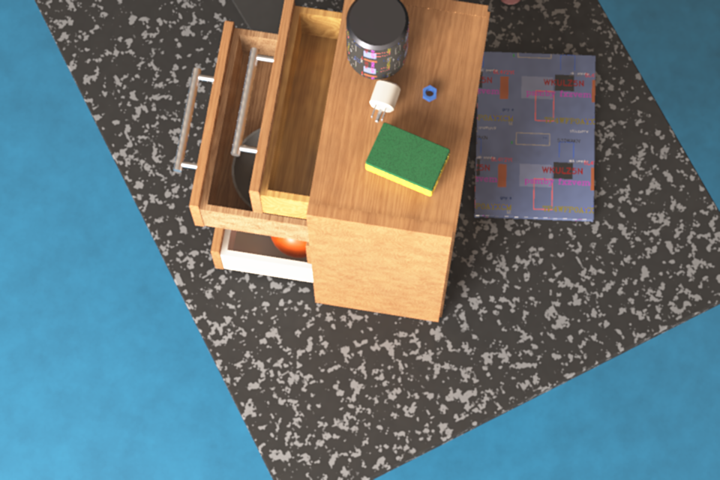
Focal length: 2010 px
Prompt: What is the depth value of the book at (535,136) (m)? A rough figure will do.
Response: The book at (535,136) sits about 2.9 metres away.

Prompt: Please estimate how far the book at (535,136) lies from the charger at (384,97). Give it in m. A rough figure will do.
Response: Roughly 0.5 metres in a straight line.

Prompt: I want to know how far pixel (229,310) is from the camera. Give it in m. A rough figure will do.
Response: About 2.9 metres.

